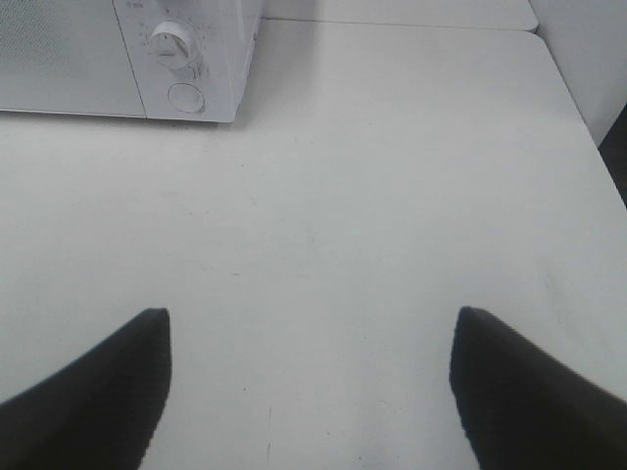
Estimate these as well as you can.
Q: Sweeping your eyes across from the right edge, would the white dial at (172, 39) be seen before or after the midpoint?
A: after
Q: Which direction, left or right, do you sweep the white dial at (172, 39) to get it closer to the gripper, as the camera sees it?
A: right
